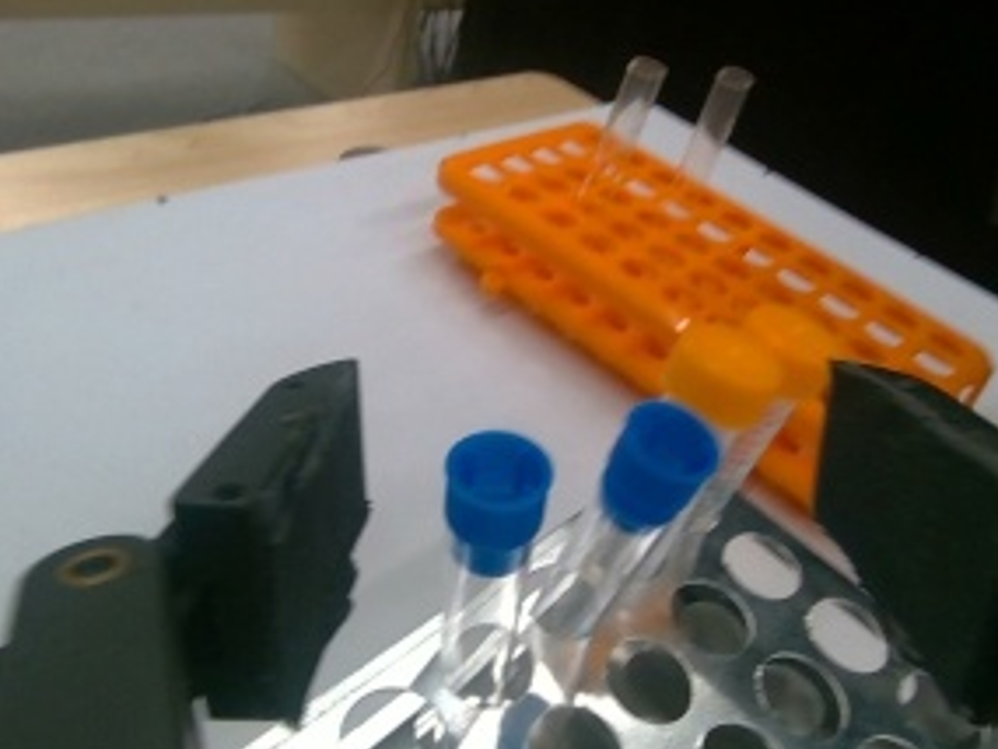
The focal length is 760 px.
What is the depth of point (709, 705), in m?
0.151
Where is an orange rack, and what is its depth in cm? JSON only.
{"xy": [625, 253], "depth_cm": 32.7}
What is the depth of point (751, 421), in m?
0.144
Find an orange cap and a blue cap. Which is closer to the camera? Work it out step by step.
Orange cap: pixel (723, 376), depth ≈ 13.9 cm
Blue cap: pixel (495, 467), depth ≈ 11.5 cm
Comparison: 11.5 < 13.9
Answer: blue cap
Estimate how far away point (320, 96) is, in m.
2.031
